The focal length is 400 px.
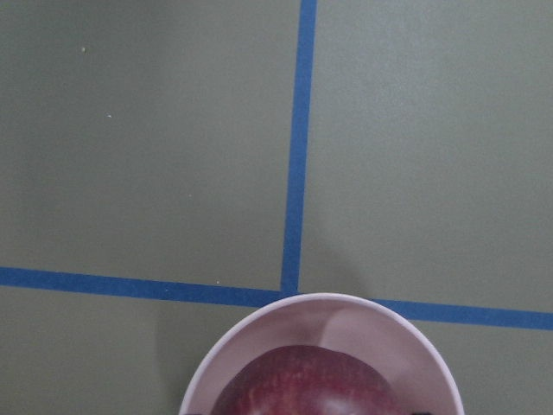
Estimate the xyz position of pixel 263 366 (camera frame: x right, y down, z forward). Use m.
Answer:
(-0.006, 0.072, 0.185)

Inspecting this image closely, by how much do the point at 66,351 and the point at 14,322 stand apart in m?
0.031

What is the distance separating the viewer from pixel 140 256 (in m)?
0.213

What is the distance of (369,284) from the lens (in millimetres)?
220

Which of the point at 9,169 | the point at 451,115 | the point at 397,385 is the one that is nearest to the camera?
the point at 397,385

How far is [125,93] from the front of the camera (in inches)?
8.79

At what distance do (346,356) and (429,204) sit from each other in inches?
3.85

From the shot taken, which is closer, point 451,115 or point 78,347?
point 78,347

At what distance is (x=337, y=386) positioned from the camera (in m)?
0.173

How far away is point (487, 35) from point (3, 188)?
0.291m

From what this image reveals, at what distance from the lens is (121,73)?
22.4 centimetres

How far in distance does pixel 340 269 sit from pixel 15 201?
0.177 m

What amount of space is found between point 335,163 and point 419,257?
7.0 cm

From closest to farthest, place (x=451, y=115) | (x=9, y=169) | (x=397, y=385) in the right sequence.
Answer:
(x=397, y=385), (x=9, y=169), (x=451, y=115)

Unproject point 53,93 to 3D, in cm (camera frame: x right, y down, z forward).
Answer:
(-12.3, -6.4, 22.1)

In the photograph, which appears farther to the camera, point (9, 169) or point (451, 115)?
point (451, 115)

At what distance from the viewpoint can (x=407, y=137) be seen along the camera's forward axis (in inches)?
9.12

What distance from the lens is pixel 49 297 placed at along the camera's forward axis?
20.8 centimetres

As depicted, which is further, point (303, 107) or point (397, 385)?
point (303, 107)

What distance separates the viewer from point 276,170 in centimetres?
22.4

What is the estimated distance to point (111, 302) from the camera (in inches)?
8.25

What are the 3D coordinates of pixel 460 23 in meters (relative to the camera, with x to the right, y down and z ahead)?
(0.112, -0.113, 0.243)

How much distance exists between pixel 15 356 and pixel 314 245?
0.537 ft
